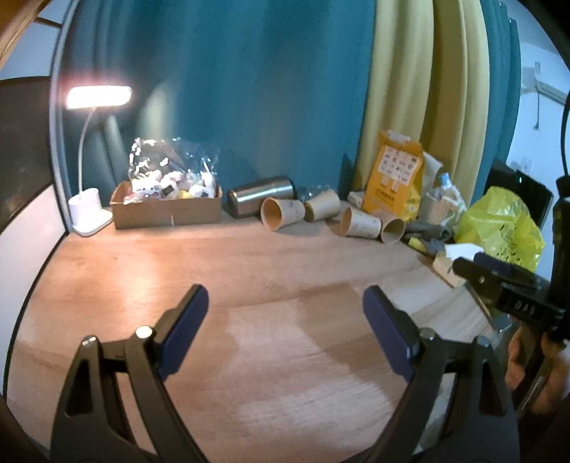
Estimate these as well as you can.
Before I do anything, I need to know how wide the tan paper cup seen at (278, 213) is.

About 6.0 cm

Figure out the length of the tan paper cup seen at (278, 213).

About 10.0 cm

